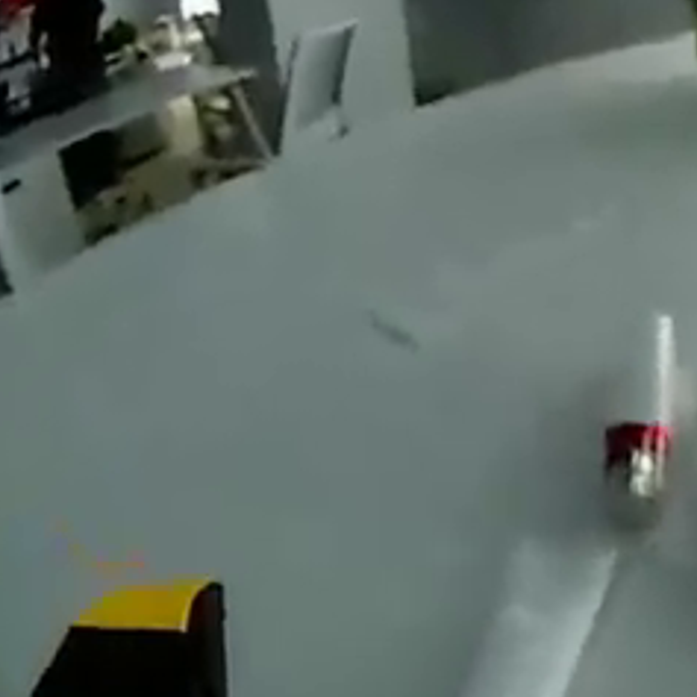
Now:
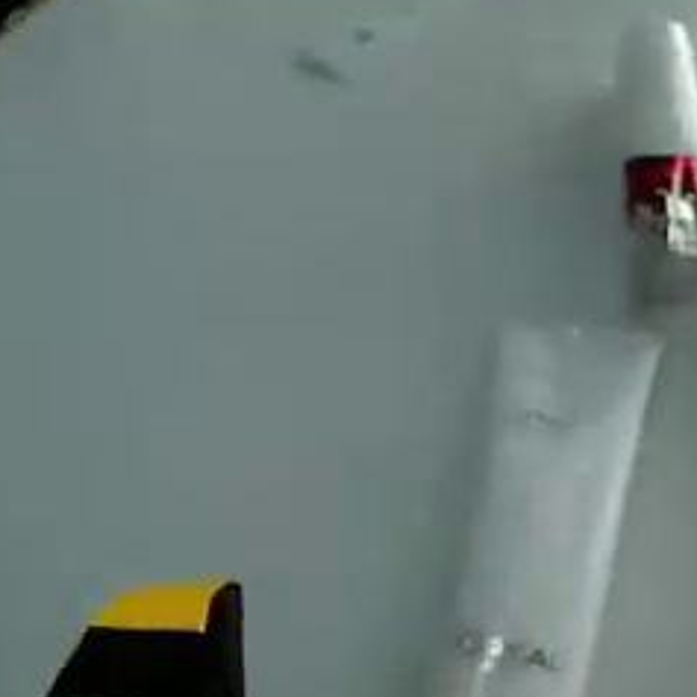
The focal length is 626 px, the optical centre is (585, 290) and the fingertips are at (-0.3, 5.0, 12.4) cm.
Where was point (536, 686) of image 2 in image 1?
out of view
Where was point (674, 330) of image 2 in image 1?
[630, 547]
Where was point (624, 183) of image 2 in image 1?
[606, 443]
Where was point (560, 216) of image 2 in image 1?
[556, 466]
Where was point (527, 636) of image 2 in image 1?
out of view
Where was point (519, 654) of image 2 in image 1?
out of view
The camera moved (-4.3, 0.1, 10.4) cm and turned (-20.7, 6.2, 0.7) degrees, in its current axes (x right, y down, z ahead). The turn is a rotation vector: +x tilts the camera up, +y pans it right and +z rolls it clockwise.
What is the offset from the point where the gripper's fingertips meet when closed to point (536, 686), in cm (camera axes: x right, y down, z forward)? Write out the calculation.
Match in image 1: out of view, so can't triangulate
Depth ≈ 14.2 cm
Right of the camera ≈ -1.3 cm
Down from the camera ≈ 10.5 cm
Offset = (right, down, depth) - fingertips = (-1.3, 10.5, 14.2) - (-0.3, 5.0, 12.4) = (-1.0, 5.5, 1.8) cm
Between the fingers? no
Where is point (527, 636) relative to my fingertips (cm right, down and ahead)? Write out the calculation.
Match in image 1: out of view, so can't triangulate
Depth ≈ 15.4 cm
Right of the camera ≈ -1.6 cm
Down from the camera ≈ 9.6 cm
Offset = (right, down, depth) - fingertips = (-1.6, 9.6, 15.4) - (-0.3, 5.0, 12.4) = (-1.3, 4.6, 3.0) cm
Between the fingers? no
